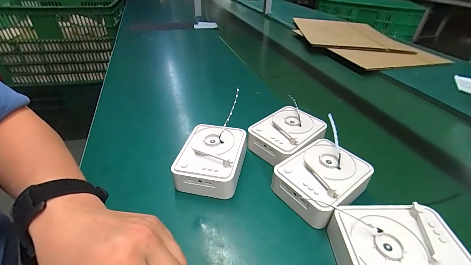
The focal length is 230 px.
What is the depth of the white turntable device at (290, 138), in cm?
43.6
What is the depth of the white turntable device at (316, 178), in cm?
35.3
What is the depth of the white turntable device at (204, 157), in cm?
39.3
